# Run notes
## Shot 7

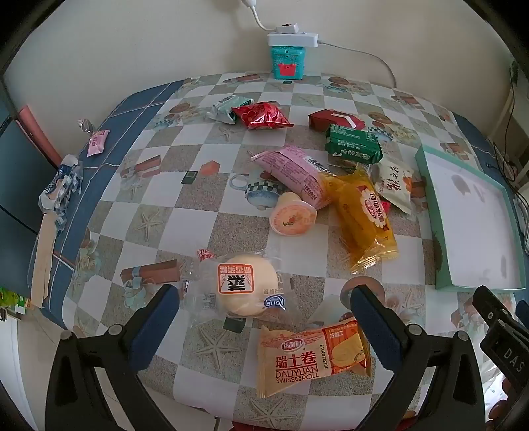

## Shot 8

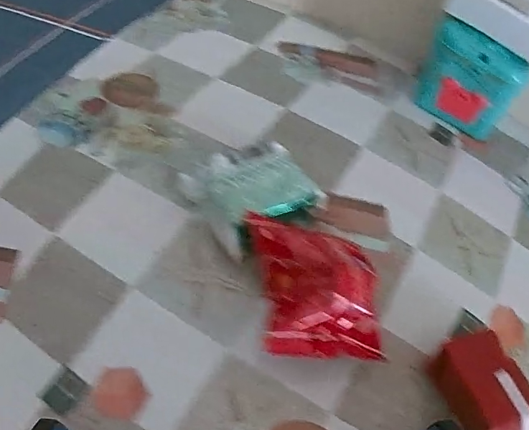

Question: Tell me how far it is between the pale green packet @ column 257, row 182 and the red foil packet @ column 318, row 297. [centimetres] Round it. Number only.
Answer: 8

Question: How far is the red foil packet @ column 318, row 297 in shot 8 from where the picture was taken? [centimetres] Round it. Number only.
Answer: 21

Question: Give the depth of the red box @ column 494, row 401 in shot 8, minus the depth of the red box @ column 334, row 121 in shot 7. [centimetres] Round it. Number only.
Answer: -6

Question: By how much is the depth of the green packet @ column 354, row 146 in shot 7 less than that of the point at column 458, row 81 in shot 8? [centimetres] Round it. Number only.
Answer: 10

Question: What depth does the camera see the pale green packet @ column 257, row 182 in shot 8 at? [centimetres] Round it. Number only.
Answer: 26

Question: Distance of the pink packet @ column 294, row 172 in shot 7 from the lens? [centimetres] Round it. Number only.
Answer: 22

